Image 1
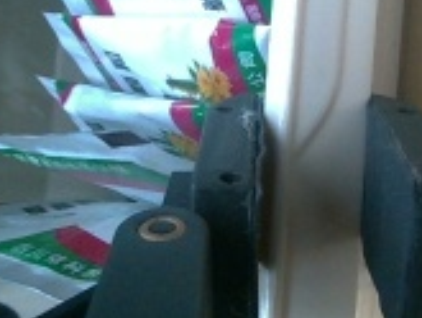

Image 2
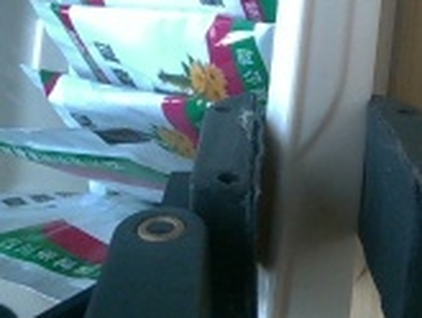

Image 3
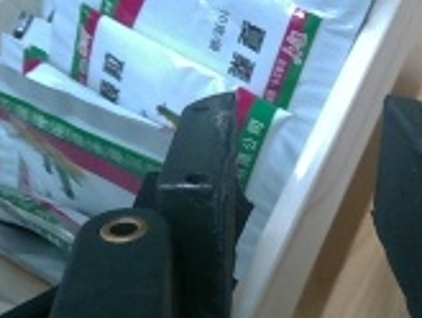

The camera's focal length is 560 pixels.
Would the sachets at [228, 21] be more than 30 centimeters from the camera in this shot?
No
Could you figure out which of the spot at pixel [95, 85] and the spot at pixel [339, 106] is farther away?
spot at pixel [95, 85]
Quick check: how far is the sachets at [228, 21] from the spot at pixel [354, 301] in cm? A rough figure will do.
9
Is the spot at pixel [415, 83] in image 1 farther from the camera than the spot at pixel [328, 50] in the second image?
Yes
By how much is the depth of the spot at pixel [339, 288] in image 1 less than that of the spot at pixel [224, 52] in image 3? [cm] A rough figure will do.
4
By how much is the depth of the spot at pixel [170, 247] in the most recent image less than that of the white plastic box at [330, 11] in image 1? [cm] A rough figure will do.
2
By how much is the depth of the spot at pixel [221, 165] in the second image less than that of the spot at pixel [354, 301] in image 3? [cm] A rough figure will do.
8
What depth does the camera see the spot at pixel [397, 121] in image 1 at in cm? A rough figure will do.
9
